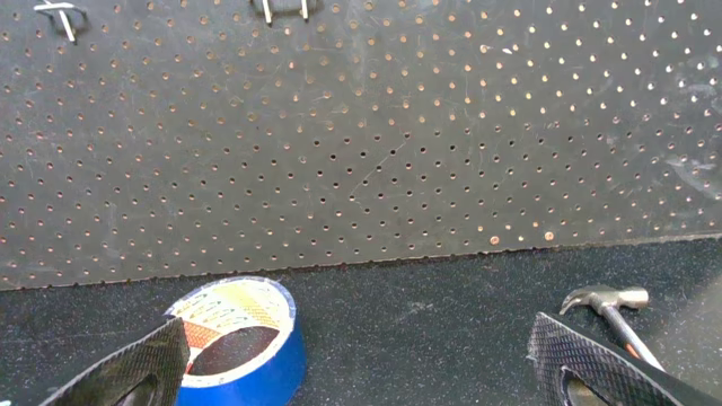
The spot at column 615, row 161 has a depth from the camera of 32.0cm.
When the hammer at column 605, row 300 and the spot at column 557, row 265 are compared by distance to the camera, the closer is the hammer at column 605, row 300.
The 3D distance between the hammer at column 605, row 300 and the spot at column 622, row 190 comes to 11.3cm.
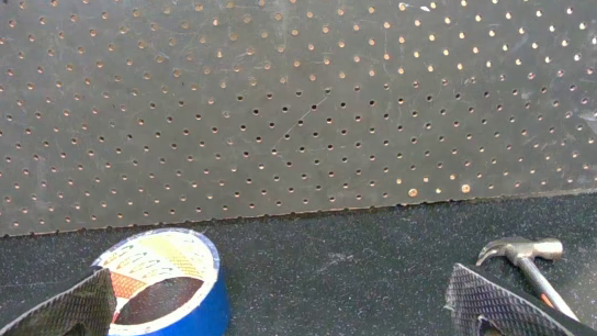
The tape at column 161, row 289 has a depth from the camera of 28.4cm.
When the spot at column 561, row 108 and the hammer at column 528, row 262 are compared by distance to the camera, the closer is the hammer at column 528, row 262.
The 3D distance between the hammer at column 528, row 262 and the tape at column 161, row 289 comes to 28.4cm.
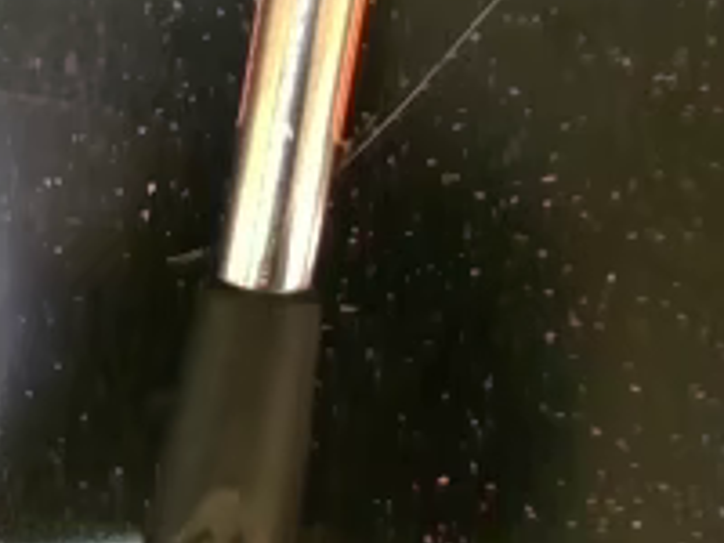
The hammer at column 240, row 385 has a depth from the camera of 11.5cm.
The 3D distance between the spot at column 389, row 171 and the spot at column 38, row 153 comes to 3.6cm.
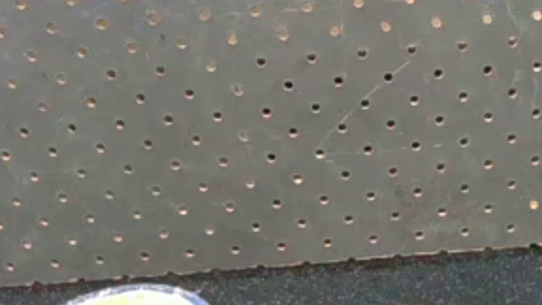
The spot at column 381, row 200 has a depth from the camera of 33.5cm.
The 3D distance between the spot at column 281, row 95 and the spot at column 503, row 138 comes to 12.0cm.
